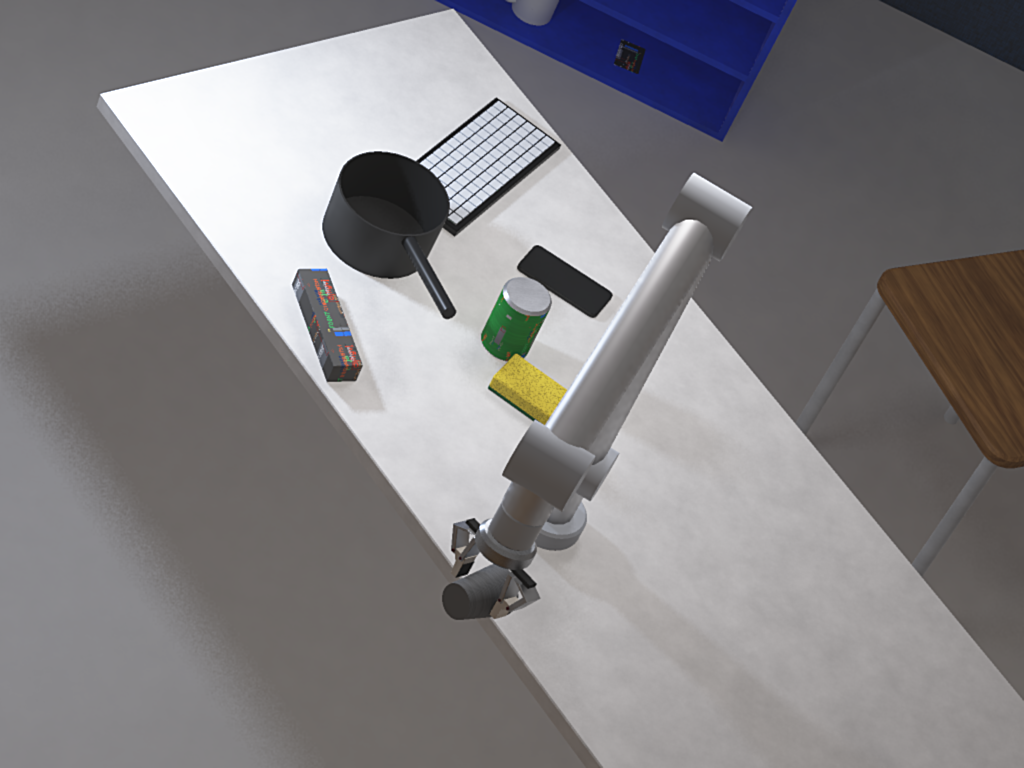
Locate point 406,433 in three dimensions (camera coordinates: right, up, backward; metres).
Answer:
(-0.148, -0.069, -4.366)

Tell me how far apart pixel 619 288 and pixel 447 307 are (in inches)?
16.41

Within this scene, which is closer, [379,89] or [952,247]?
[379,89]

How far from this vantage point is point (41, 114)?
5655 mm

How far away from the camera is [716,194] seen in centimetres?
383.3

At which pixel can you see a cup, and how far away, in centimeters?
[474,593], 377.8 centimeters

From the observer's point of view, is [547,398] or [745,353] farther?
[745,353]

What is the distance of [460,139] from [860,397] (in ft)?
4.51

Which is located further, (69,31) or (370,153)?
(69,31)

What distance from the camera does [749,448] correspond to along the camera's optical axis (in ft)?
15.00

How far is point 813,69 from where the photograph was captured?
649.2 cm

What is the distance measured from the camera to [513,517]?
371.8cm

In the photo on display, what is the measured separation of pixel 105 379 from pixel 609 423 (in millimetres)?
1416

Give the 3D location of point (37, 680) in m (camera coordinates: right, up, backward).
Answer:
(-0.735, -0.459, -4.832)

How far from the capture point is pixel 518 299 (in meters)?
4.46

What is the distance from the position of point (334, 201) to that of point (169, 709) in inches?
35.19

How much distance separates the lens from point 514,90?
4.93 metres

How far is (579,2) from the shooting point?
635.7 centimetres

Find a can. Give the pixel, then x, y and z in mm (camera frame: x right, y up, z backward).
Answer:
(516, 318), at (6, 94, -4455)
